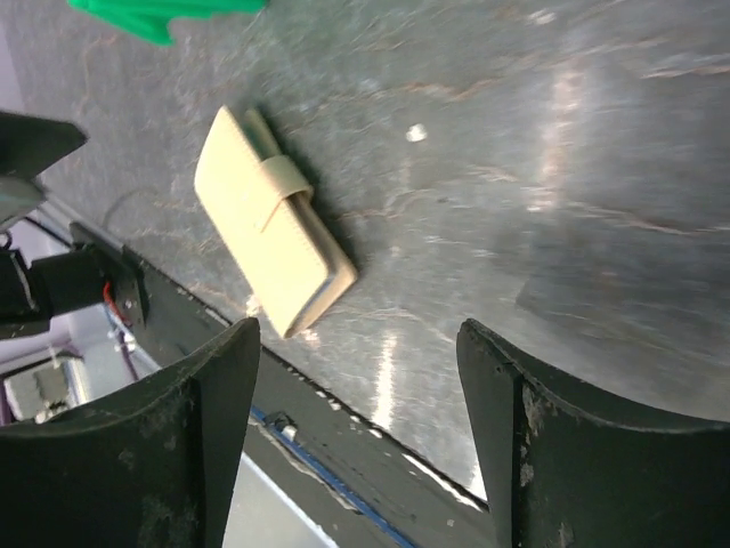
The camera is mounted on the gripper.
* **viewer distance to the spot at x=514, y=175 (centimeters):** 14.6
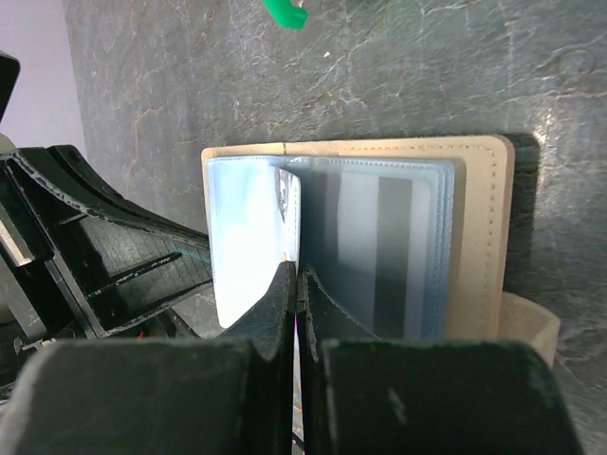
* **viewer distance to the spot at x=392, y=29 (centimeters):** 11.7
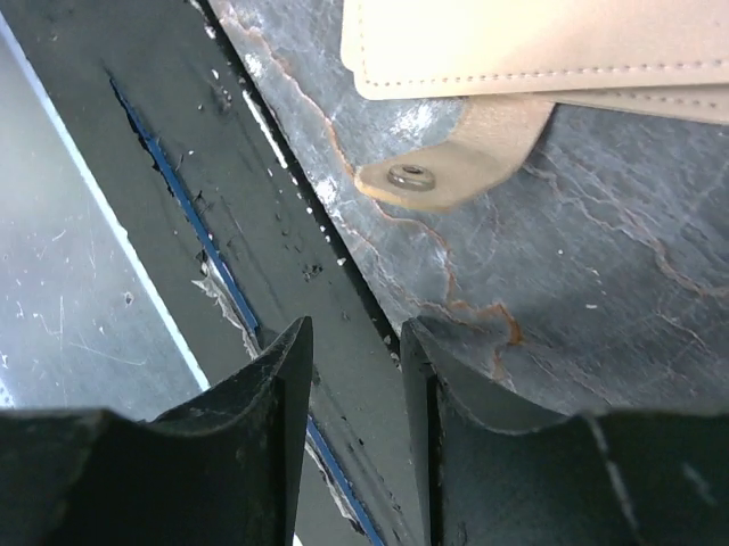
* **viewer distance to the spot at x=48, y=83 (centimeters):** 22.4
